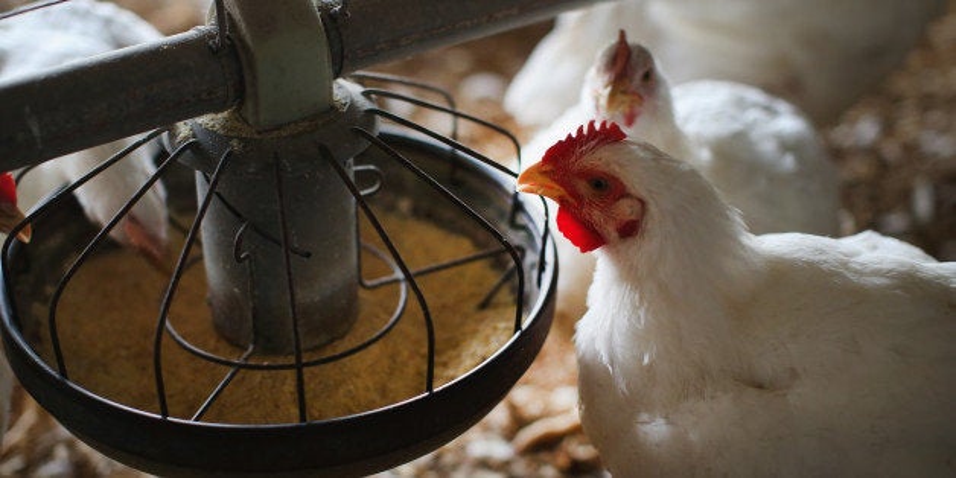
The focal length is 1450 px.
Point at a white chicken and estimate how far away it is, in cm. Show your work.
Pixel: (711, 143)
Edge pixels: (559, 119), (836, 177)
Apparent span = √((836 − 559)² + (177 − 119)²) = 283 px
Physical span ≈ 22.0 cm
Depth = focal length × physical span ÷ apparent span = 1450 × 22.0 ÷ 283 = 112.7 cm
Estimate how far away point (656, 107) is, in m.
1.062
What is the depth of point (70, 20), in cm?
109.4
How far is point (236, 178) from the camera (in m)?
0.842
